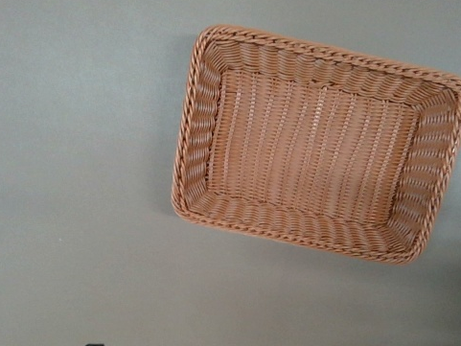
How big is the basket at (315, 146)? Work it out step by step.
Physical size ≈ 34.2 cm
Edges: (182, 117), (450, 174)
Apparent size = sqrt((450 - 182)^2 + (174 - 117)^2) = 274 px
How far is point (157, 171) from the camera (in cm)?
53.9
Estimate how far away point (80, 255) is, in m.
0.57
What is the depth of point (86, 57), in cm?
50.3
